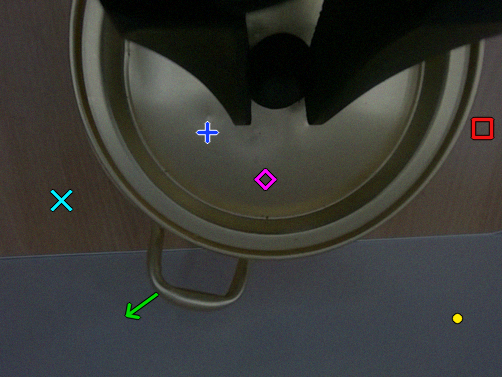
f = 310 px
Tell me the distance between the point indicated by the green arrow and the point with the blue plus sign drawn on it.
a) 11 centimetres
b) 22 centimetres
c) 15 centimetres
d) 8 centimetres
a) 11 centimetres
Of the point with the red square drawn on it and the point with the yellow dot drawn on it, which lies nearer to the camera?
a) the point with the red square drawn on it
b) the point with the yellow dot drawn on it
b) the point with the yellow dot drawn on it
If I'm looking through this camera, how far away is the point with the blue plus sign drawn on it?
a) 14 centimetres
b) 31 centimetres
a) 14 centimetres
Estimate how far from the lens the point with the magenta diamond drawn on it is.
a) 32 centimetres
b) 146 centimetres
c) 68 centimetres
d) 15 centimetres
d) 15 centimetres
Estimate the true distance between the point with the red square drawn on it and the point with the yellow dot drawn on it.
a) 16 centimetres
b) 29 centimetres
a) 16 centimetres
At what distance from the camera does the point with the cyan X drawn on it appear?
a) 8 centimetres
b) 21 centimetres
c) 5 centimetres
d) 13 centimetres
b) 21 centimetres
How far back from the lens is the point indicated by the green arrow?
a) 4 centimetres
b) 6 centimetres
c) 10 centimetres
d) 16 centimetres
d) 16 centimetres
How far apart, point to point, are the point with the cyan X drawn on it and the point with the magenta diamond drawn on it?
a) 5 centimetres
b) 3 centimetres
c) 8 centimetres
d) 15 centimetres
d) 15 centimetres
